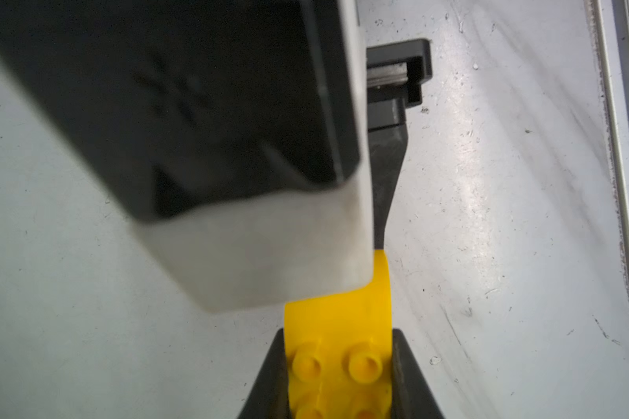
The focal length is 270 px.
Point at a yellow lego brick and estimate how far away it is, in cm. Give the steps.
Pixel: (337, 329)
Opposite edges: (284, 338), (391, 338)
Span in the image = 391 - 284 = 107 px
Real span ≈ 3.0 cm
Depth = focal length × real span / span in the image = 270 × 3.0 / 107 = 7.6 cm
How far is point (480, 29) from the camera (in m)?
0.17
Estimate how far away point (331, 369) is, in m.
0.07
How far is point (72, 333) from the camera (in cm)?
17.8
